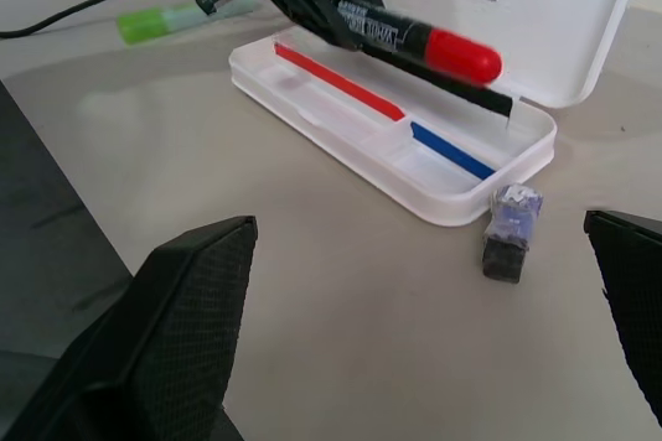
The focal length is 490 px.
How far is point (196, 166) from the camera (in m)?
0.250
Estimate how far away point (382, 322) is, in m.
0.176
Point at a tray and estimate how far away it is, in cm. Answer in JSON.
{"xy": [366, 149], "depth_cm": 22.8}
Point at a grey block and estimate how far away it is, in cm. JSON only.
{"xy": [510, 227], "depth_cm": 18.5}
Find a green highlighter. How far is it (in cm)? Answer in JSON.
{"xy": [163, 20], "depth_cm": 37.5}
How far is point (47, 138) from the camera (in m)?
0.278
